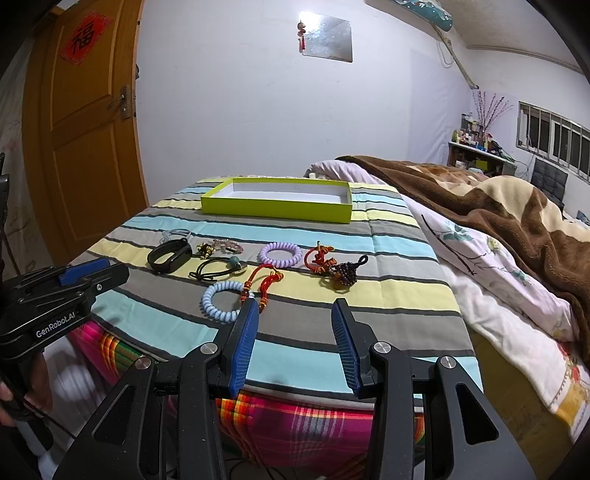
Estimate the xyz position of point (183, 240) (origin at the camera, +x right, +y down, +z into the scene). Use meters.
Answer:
(-0.159, -0.011, 0.299)

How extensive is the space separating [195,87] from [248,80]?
1.100 ft

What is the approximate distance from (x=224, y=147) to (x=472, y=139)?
8.057 ft

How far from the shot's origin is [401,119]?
1.543m

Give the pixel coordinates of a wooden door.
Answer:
(85,122)

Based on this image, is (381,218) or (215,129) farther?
(215,129)

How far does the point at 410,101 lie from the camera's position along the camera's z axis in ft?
4.840

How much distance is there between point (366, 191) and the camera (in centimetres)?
51.5

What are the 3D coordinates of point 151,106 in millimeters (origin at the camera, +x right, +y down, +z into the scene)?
(-880, -879, 997)

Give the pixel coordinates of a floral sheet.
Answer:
[498,273]

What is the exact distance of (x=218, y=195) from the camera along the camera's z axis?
46.9cm

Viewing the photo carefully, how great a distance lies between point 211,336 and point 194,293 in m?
0.067

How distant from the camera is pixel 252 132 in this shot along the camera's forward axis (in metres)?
1.313

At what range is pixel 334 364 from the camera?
158 millimetres

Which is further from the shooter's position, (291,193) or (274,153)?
(274,153)

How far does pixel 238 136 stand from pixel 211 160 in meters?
0.234

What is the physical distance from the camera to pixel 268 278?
24.1 centimetres

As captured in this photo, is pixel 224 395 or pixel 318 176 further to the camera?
pixel 318 176

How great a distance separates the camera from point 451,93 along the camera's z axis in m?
1.505
